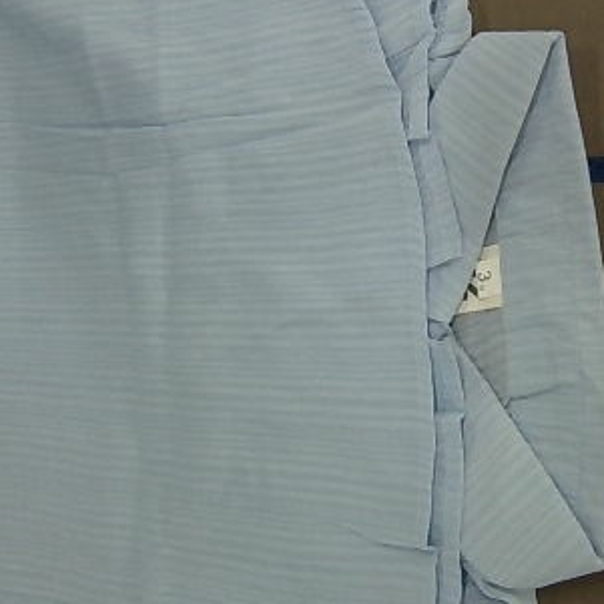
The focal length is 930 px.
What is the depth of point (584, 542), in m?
0.336
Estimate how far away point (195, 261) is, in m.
0.450
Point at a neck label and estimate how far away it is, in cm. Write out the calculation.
Position in the image: (480, 285)
Endpoints: (480, 255), (480, 312)
Apparent size = 312 − 255 = 57 px
Physical size ≈ 2.2 cm
Distance from the camera = focal length × physical size ÷ apparent size = 930 × 2.2 ÷ 57 = 35.9 cm
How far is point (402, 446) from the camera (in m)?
0.381
